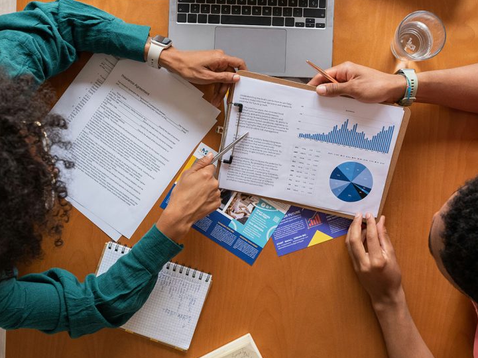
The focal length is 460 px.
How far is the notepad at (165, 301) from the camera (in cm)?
98.7
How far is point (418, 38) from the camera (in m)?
1.022
